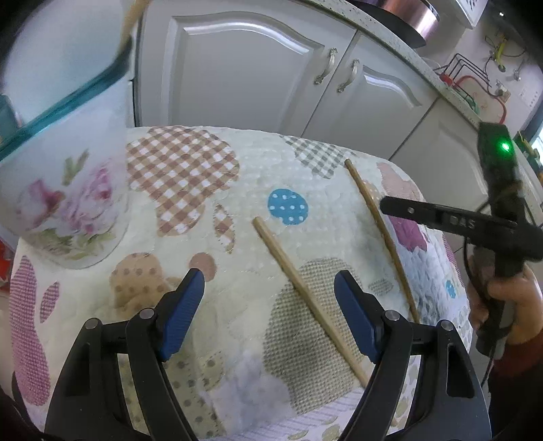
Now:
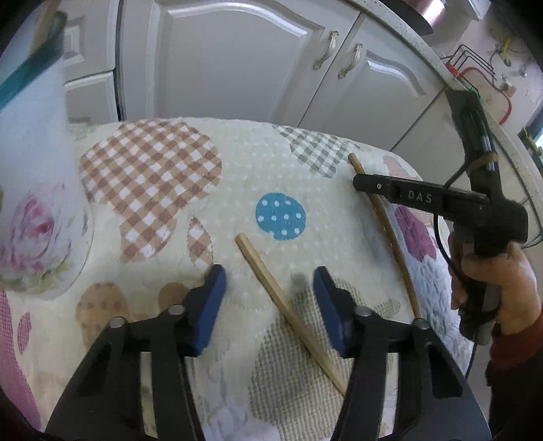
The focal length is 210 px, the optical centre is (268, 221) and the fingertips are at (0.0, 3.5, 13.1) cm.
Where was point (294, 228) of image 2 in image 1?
[299, 216]
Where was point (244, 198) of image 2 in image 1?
[258, 192]
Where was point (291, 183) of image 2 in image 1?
[296, 182]
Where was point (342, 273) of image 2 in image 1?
[340, 254]
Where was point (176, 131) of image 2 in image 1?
[200, 137]
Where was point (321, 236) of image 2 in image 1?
[322, 224]
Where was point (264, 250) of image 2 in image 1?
[275, 232]
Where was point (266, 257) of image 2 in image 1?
[277, 237]
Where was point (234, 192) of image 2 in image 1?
[250, 186]
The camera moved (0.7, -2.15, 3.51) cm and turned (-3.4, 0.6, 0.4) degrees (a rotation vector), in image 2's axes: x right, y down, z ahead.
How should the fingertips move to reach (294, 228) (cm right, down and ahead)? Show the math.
Same point in image 1: (299, 216)
Lens distortion: small
Corrected for the turn = (299, 216) rotated by (3.4, -0.6, -0.4) degrees = (297, 203)
Parallax in y = 203 - 228 = -25 px
Pixels from centre = 203 - 221 = -18 px
Depth = (focal length * move down - pixels from centre * move ahead) / parallax = (210 * (-2.15) - (-18) * 3.51) / (-25) = (-451.5 - (-63.18)) / (-25) = -388.32 / (-25) = 15.5 cm
Right of the camera = (x - centre x) * depth / focal length = (294 - 268) * 15.5 / 210 = 1.9 cm
Down from the camera = (y - centre y) * depth / focal length = (228 - 221) * 15.5 / 210 = 0.5 cm
Offset = (right, down, depth) - fingertips = (1.9, 0.5, 15.5) - (0.0, 3.5, 13.1) = (1.9, -3.0, 2.4) cm
Between the fingers? no
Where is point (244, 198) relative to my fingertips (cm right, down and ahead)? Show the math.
Same point in image 1: (258, 192)
Lens distortion: small
Corrected for the turn = (258, 192) rotated by (3.4, -0.6, -0.4) degrees = (255, 179)
Parallax in y = 179 - 198 = -19 px
Pixels from centre = 179 - 221 = -42 px
Depth = (focal length * move down - pixels from centre * move ahead) / parallax = (210 * (-2.15) - (-42) * 3.51) / (-19) = (-451.5 - (-147.42)) / (-19) = -304.08 / (-19) = 16.0 cm
Right of the camera = (x - centre x) * depth / focal length = (244 - 268) * 16.0 / 210 = -1.8 cm
Down from the camera = (y - centre y) * depth / focal length = (198 - 221) * 16.0 / 210 = -1.8 cm
Offset = (right, down, depth) - fingertips = (-1.8, -1.8, 16.0) - (0.0, 3.5, 13.1) = (-1.8, -5.3, 2.9) cm
Between the fingers? no
